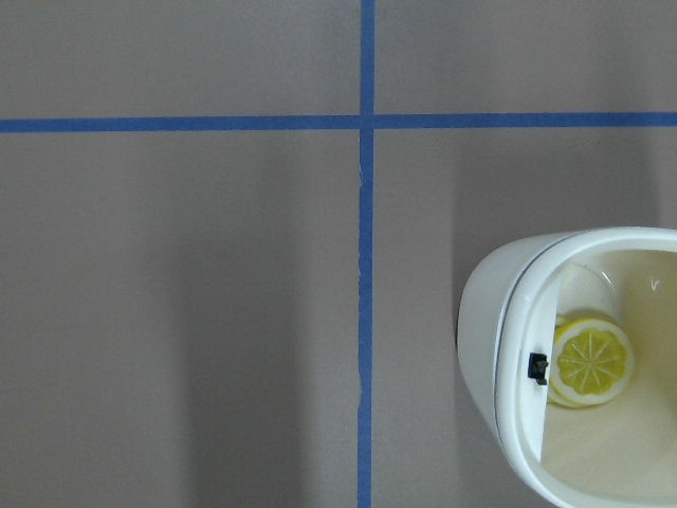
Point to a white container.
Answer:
[497, 339]

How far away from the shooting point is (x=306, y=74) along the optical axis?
13.90 inches

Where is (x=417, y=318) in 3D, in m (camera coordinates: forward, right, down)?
(0.354, 0.056, 0.047)

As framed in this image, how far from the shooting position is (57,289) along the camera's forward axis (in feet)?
1.198

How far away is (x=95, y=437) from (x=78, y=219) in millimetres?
164

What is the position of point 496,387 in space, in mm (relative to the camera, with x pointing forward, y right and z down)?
(224, 72, 62)

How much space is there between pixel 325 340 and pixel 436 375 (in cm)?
8.4

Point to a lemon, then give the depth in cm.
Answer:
[592, 359], 33.5 cm

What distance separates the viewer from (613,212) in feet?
1.137

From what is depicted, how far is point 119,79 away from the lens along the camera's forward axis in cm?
35.9

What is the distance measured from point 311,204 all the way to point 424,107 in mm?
107

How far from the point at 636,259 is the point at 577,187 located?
0.216 ft

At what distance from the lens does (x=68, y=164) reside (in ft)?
1.189

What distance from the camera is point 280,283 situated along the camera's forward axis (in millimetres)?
358

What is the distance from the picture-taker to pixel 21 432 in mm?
369

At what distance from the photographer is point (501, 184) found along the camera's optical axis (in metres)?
0.349
